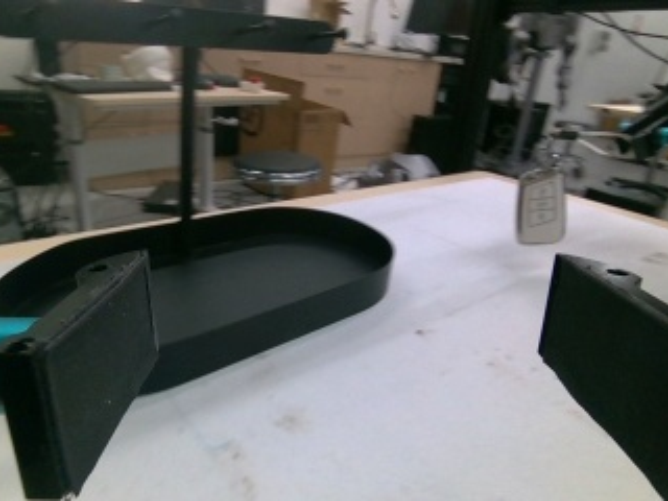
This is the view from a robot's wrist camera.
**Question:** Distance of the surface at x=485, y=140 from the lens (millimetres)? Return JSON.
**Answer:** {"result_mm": 3779}

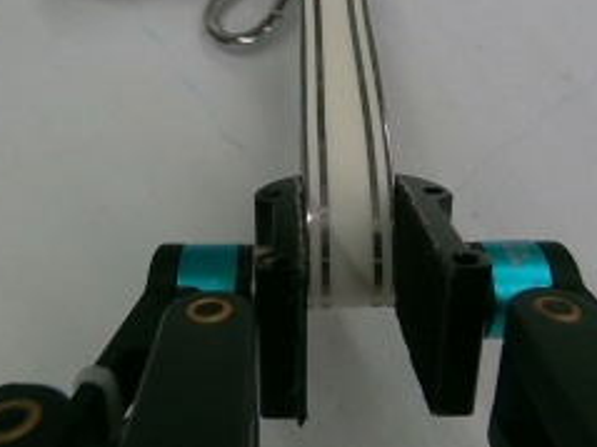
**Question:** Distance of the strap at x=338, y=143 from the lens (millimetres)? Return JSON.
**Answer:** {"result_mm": 92}

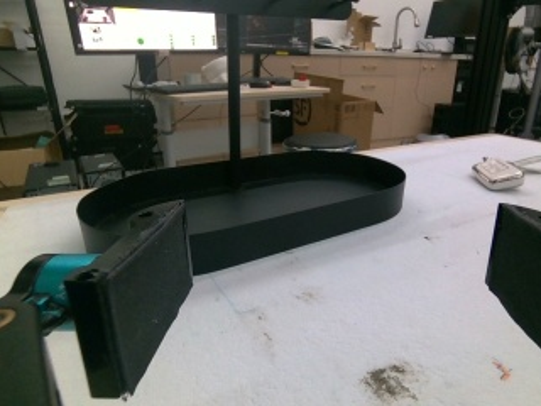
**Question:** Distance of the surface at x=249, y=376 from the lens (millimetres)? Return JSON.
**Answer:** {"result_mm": 169}

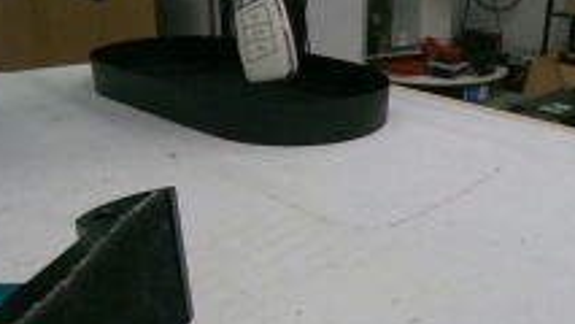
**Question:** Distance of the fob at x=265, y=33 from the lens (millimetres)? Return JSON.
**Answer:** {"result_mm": 416}

